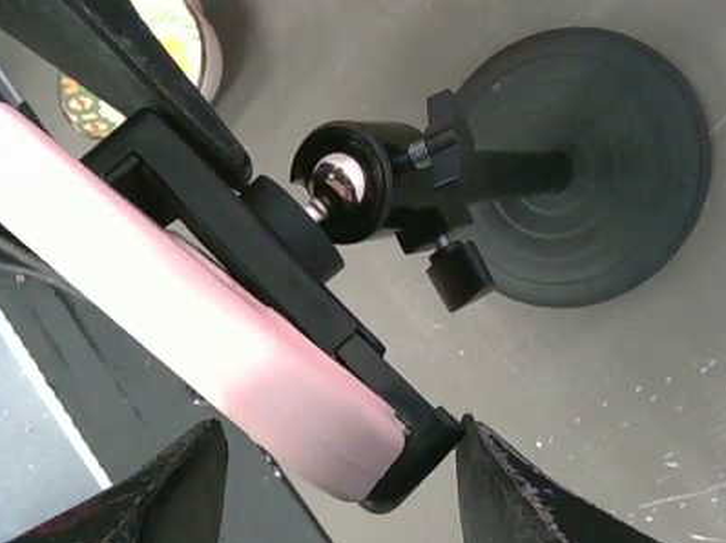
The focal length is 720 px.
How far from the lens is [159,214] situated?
0.150 metres

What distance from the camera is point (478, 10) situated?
315 mm

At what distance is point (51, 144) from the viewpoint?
0.125 metres

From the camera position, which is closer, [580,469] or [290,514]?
[580,469]

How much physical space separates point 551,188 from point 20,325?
357 millimetres

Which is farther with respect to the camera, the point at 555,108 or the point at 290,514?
the point at 290,514

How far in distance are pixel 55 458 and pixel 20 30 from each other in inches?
14.92

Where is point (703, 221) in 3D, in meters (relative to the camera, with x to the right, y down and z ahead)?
(0.134, -0.020, 0.283)

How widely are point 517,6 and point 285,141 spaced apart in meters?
0.126

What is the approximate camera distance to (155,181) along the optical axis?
0.146 metres

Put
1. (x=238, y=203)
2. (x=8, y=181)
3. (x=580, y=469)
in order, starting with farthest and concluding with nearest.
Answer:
(x=580, y=469), (x=238, y=203), (x=8, y=181)

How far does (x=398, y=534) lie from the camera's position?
363 mm

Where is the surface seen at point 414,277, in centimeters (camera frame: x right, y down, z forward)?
(2.5, 0.3, 34.2)

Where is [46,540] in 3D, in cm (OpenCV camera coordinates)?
(-3.8, 3.2, 8.3)

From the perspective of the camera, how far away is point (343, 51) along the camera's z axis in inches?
13.62

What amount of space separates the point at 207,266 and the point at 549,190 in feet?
0.617

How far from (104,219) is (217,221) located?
0.083 ft

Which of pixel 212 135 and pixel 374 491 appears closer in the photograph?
pixel 374 491

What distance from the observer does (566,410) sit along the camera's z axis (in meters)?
0.316

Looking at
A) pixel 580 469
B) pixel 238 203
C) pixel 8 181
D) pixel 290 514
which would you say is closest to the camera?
pixel 8 181

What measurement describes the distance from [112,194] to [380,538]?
0.964 ft

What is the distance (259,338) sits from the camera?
120mm

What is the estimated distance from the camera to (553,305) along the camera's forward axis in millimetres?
309
